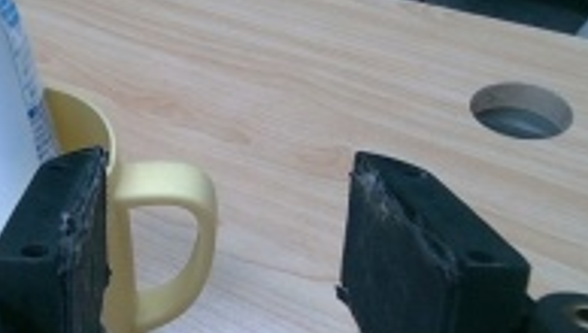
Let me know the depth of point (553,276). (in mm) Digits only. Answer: 294
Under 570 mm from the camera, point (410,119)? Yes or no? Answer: Yes
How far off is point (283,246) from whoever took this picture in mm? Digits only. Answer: 303
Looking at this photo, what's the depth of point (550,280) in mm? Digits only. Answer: 292
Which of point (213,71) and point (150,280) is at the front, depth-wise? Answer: point (150,280)
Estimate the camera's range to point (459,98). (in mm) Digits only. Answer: 386
